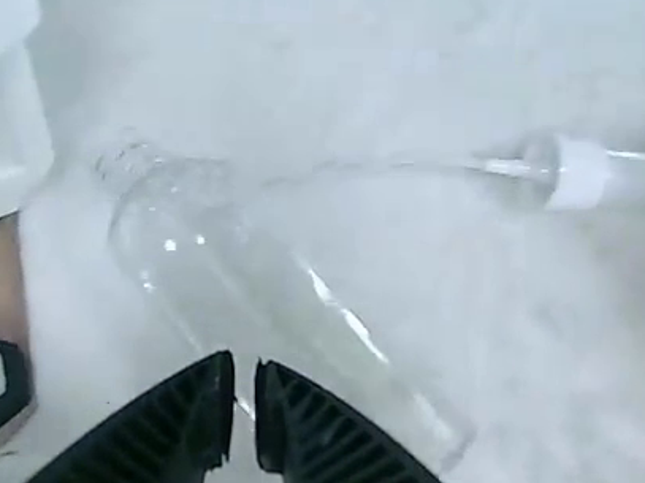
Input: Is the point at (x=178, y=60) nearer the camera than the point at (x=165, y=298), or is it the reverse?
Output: The point at (x=165, y=298) is nearer the lens.
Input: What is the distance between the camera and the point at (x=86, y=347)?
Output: About 183 millimetres.
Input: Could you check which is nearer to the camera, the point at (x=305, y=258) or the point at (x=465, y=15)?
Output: The point at (x=305, y=258) is in front.
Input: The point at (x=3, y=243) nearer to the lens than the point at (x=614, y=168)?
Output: Yep
